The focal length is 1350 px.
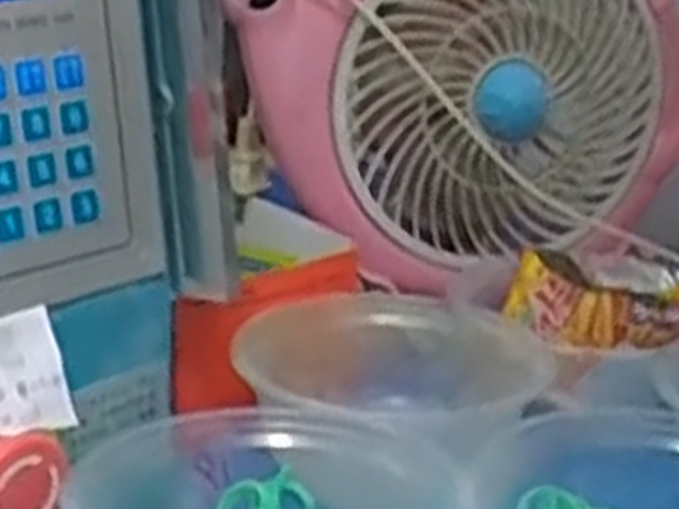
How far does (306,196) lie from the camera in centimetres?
69.6

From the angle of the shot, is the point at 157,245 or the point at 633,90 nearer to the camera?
the point at 157,245

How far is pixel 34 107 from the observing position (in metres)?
0.458

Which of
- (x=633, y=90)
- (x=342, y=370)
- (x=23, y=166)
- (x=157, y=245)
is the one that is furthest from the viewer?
(x=633, y=90)

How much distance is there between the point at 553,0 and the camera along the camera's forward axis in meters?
0.692

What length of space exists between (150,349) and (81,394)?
1.27 inches

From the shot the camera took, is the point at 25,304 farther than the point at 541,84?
No

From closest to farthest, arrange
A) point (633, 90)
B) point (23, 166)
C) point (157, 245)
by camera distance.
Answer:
point (23, 166) < point (157, 245) < point (633, 90)

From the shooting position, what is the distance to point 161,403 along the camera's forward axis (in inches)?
20.62

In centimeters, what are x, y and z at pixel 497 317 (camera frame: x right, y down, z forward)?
(7.3, 2.9, 62.9)

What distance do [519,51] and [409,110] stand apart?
0.210 ft

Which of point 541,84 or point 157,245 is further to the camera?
point 541,84

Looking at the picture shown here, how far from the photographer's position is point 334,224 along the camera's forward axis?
70.0 centimetres

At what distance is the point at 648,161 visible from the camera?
0.738 metres

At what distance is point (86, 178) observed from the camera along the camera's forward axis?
47.8 centimetres

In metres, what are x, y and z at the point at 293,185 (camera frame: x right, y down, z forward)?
(-0.024, -0.036, 0.696)

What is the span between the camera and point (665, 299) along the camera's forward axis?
0.606 metres

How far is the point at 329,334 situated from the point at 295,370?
0.90 inches

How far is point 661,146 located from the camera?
732 mm

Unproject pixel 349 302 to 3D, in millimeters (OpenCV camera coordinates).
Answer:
(5, 22, 622)

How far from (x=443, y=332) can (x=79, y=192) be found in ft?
0.730

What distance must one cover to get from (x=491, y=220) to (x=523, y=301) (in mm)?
103

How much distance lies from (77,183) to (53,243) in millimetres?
23
